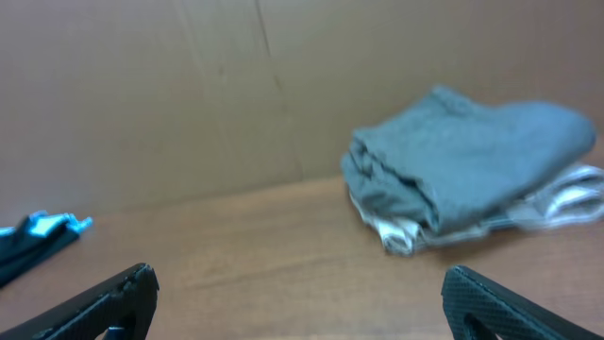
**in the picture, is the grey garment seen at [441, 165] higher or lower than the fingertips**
higher

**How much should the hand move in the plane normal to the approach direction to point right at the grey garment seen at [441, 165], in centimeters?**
right: 17.7 and down: 8.5

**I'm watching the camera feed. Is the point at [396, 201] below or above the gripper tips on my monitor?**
above

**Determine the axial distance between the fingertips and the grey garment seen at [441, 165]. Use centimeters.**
28.2

